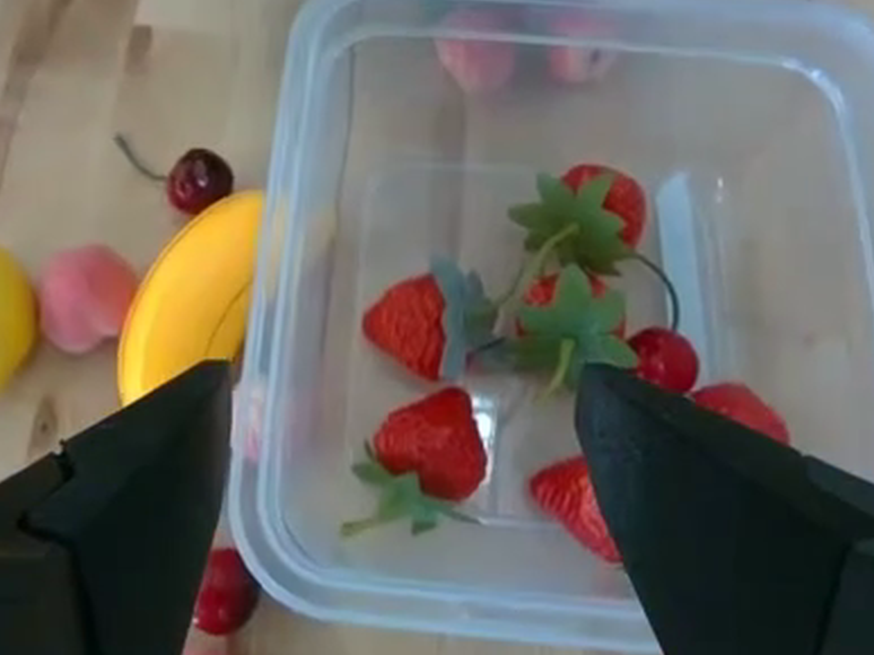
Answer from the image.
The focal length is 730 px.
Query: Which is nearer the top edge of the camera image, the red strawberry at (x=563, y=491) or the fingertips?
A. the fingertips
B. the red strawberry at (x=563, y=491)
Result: A
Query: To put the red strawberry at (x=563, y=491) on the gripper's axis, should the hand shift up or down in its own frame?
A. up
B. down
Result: B
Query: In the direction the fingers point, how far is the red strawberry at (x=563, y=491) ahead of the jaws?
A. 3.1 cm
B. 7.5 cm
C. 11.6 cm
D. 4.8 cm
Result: B
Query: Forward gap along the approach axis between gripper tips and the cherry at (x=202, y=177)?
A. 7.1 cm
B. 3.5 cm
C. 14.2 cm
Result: C
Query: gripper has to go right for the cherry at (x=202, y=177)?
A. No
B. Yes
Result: A
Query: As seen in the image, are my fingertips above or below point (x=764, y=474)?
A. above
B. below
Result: A
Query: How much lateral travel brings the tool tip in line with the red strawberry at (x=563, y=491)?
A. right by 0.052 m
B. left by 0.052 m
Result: A
